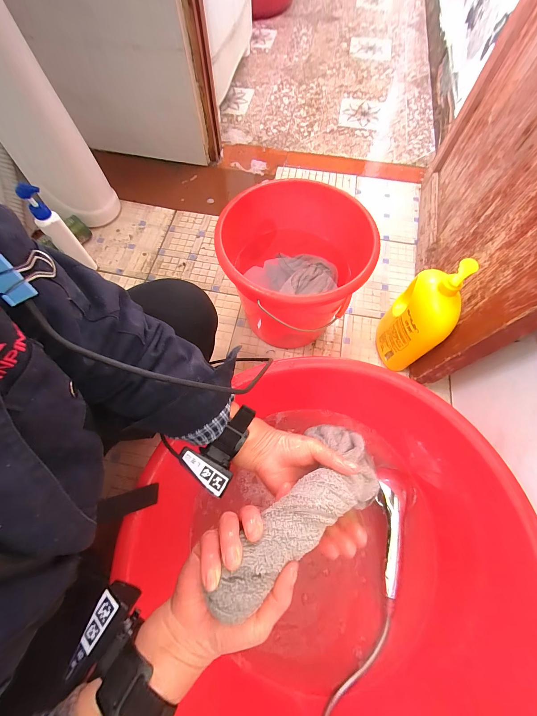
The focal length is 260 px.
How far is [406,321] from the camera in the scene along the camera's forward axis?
21.57 inches

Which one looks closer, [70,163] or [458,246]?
[458,246]

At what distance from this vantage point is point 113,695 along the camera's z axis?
0.649 feet

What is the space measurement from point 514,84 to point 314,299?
68.3 centimetres

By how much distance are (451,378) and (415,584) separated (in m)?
0.444

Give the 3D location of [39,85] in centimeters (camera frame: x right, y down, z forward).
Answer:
(-49.8, -59.4, 57.1)

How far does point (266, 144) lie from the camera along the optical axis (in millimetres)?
1057

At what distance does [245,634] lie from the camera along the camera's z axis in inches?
8.47

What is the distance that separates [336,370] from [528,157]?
499mm

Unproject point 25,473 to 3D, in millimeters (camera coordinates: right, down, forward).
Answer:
(-137, 65, 147)

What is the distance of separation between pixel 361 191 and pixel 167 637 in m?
1.178

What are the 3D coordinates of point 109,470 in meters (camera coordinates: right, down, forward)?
(-0.355, 0.250, 0.583)

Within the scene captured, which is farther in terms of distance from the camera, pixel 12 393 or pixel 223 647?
pixel 223 647

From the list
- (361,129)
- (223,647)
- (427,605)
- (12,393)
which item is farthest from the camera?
(361,129)

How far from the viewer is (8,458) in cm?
14.1

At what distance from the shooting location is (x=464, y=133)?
2.446 ft

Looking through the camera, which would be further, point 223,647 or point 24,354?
point 223,647

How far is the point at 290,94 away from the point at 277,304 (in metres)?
1.432

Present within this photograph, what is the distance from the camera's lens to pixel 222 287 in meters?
0.769

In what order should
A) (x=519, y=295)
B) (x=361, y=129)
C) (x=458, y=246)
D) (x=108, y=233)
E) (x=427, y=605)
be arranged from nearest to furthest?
(x=519, y=295), (x=427, y=605), (x=458, y=246), (x=108, y=233), (x=361, y=129)

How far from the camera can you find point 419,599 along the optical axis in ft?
1.548

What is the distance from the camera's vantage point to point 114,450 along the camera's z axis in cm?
59.7

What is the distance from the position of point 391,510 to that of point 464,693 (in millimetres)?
232
